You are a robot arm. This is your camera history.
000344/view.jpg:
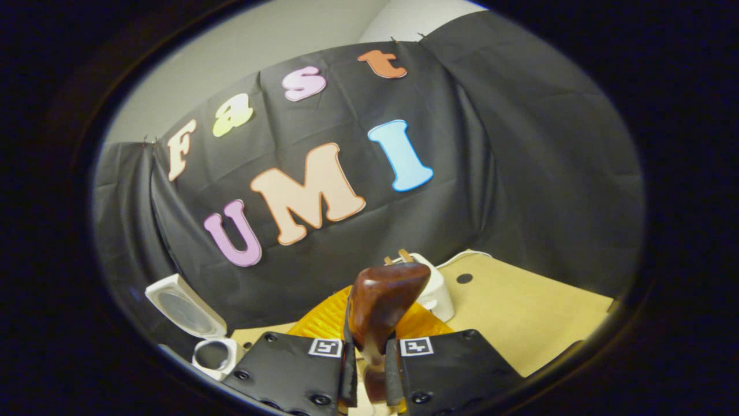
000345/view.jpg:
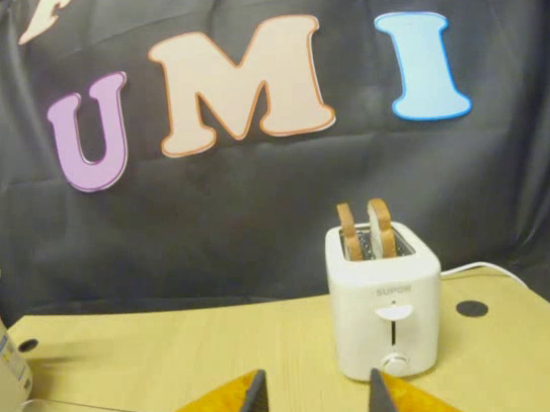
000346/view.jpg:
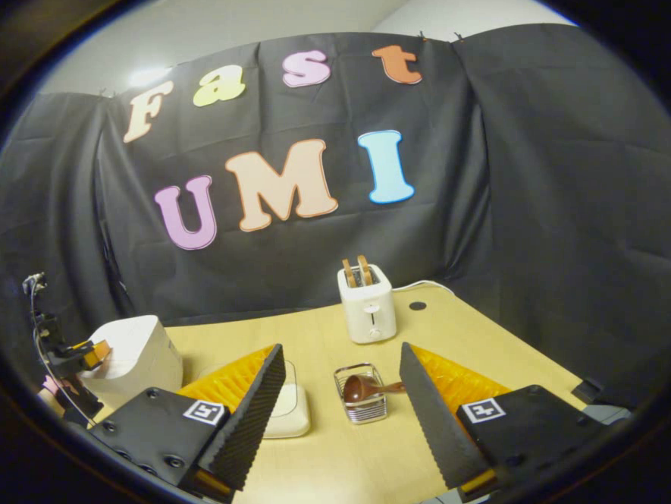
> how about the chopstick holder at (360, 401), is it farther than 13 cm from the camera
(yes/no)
yes
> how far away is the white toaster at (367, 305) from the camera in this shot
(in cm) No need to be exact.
~56 cm
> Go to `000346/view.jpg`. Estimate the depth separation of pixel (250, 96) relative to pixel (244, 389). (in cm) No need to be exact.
~64 cm
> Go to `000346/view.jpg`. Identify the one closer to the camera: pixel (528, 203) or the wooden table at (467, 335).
the wooden table at (467, 335)
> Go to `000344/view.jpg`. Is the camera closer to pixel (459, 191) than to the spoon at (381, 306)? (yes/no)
no
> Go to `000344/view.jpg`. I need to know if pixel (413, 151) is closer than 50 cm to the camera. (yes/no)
no
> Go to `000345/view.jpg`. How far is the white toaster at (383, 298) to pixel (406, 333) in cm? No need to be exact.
~6 cm
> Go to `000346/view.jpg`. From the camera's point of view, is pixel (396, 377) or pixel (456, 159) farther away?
pixel (456, 159)
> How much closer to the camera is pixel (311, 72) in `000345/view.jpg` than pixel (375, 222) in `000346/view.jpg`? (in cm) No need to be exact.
26 cm
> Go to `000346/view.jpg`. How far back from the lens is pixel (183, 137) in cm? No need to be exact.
~74 cm
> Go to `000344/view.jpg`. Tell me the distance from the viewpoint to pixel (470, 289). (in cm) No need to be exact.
~47 cm
